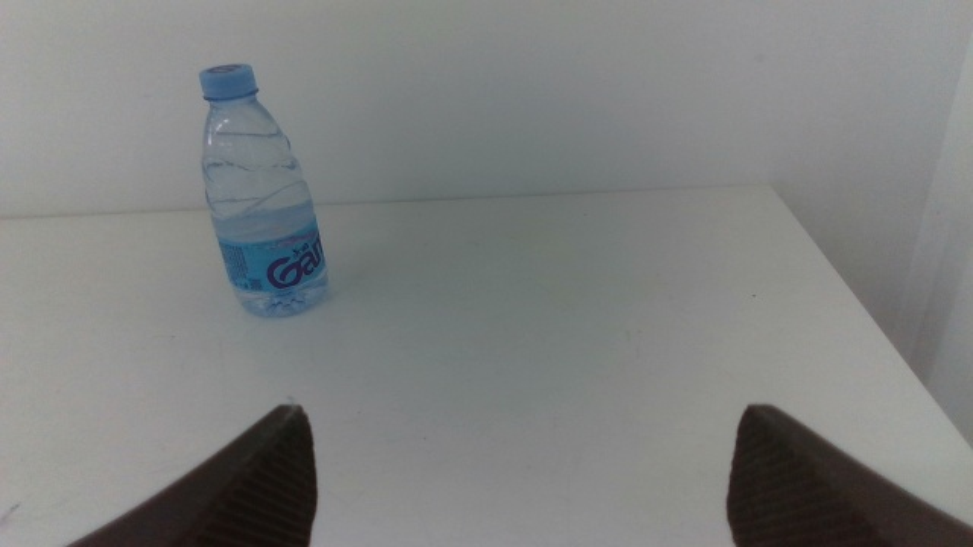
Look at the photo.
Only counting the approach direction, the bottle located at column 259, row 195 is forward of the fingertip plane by 33 cm.
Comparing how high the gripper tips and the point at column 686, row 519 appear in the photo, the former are higher.
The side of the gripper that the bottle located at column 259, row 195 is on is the left.
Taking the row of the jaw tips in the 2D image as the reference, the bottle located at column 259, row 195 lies above it.
